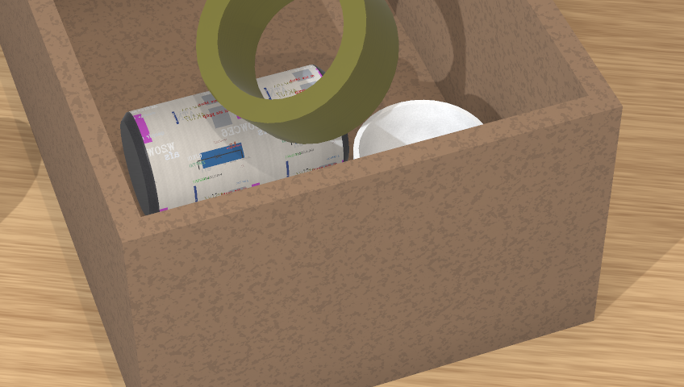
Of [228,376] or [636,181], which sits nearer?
[228,376]

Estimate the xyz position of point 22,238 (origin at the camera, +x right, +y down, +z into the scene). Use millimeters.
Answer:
(-188, 26, 1165)

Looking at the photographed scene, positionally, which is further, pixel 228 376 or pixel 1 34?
pixel 1 34

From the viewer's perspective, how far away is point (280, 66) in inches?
49.52

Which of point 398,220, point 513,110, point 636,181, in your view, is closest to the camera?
point 398,220

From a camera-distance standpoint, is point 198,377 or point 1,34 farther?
point 1,34

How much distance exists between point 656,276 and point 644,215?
0.047 metres

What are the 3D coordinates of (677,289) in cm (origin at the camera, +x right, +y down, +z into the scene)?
(19.1, 5.5, 113.4)

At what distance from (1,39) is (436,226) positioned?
383 mm

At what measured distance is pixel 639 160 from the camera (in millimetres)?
1203

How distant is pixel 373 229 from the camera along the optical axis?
99.3 cm

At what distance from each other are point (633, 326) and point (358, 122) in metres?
0.193

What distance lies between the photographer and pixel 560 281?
1.082 m

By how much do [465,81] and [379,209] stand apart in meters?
0.222

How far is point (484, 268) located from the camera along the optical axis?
1049 mm

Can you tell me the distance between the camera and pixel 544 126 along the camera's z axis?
985mm

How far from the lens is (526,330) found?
1102 mm

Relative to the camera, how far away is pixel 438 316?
3.492 ft

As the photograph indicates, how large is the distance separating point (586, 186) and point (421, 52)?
255 mm

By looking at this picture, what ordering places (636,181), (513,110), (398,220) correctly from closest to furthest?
(398,220), (513,110), (636,181)

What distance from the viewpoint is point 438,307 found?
3.473 ft

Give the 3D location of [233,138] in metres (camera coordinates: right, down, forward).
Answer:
(-0.062, -0.032, 1.133)

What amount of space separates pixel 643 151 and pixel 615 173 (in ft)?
0.086
